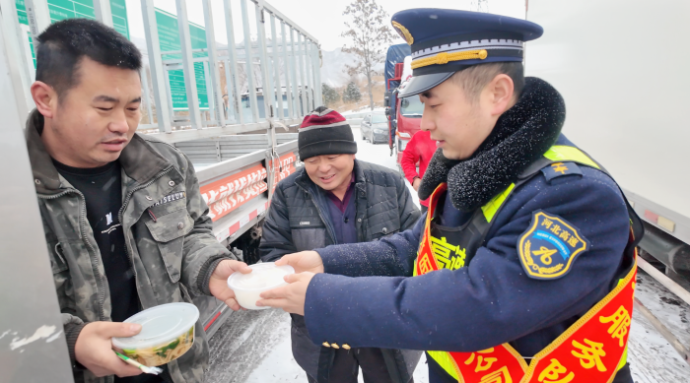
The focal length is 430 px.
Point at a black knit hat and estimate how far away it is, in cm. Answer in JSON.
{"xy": [324, 135], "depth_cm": 147.5}
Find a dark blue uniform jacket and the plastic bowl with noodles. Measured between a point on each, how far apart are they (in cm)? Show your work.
Dark blue uniform jacket: pixel (479, 284), depth: about 72.3 cm
Plastic bowl with noodles: pixel (160, 334), depth: about 84.1 cm
Gap in the image plane: about 60.1 cm
Depth gap = 84.1 - 72.3 = 11.8 cm
Distance = sqrt(gap in the image plane^2 + depth gap^2) = sqrt(60.1^2 + 11.8^2) = 61.2 cm
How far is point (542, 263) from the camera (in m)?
0.68
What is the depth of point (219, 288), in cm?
115.3
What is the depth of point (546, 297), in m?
0.69
